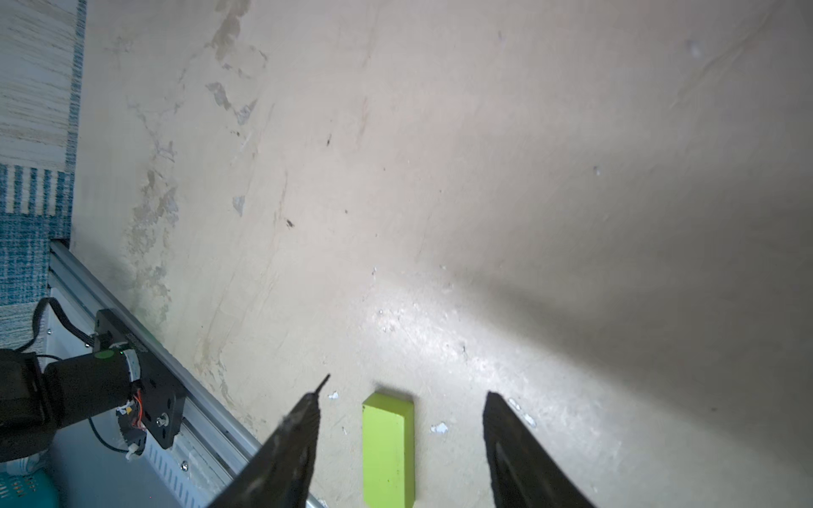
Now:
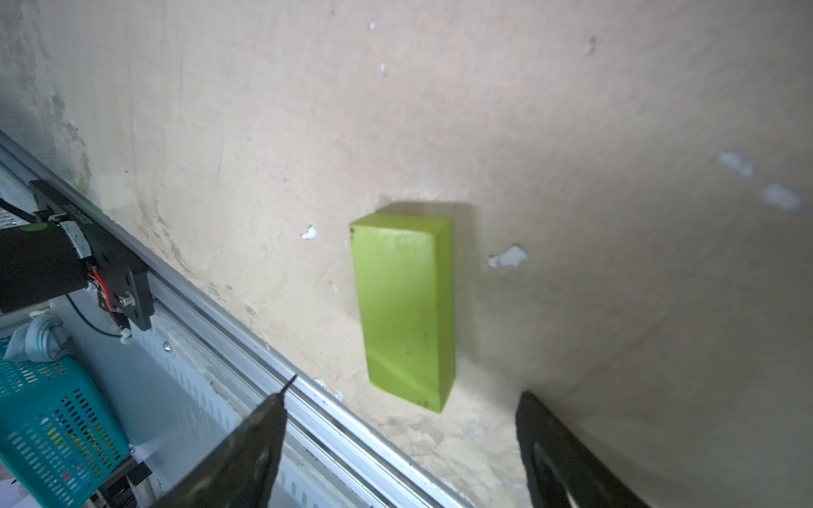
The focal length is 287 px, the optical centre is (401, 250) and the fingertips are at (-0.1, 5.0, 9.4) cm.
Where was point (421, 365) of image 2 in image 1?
[395, 489]
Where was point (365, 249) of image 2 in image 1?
[369, 418]
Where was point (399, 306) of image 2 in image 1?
[385, 452]
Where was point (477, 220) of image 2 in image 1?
[424, 406]
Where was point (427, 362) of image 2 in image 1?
[399, 487]
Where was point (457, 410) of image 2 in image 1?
out of view
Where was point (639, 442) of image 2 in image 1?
out of view
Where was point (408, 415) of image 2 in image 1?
out of view
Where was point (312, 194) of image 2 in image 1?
[339, 374]
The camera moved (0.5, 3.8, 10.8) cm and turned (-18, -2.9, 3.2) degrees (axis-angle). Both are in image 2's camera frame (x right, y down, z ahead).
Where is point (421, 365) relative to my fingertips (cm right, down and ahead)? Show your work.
Same point in image 1: (395, 489)
Lens distortion: small
Corrected for the turn = (395, 489) rotated by (18, 2.9, -3.2) degrees = (418, 365)
Shift in x = 418 - 421 = -3 px, too small to triangulate
Estimated depth ≈ 9.3 cm
Right of the camera ≈ 0.6 cm
Down from the camera ≈ 3.5 cm
Offset = (right, down, depth) - fingertips = (0.6, 3.5, 9.3) - (-0.1, 5.0, 9.4) = (0.7, -1.5, -0.1) cm
Between the fingers? maybe
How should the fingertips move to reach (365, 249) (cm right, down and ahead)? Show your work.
Same point in image 1: (369, 418)
Lens distortion: small, but non-square pixels can throw off triangulation
Estimated depth ≈ 8.9 cm
Right of the camera = (x - centre x) × depth / focal length = (365 - 401) × 8.9 / 287 = -1.1 cm
Down from the camera = (y - centre y) × depth / focal length = (249 - 250) × 8.9 / 287 = 0.0 cm
Offset = (right, down, depth) - fingertips = (-1.1, 0.0, 8.9) - (-0.1, 5.0, 9.4) = (-1.0, -5.0, -0.5) cm
Between the fingers? no
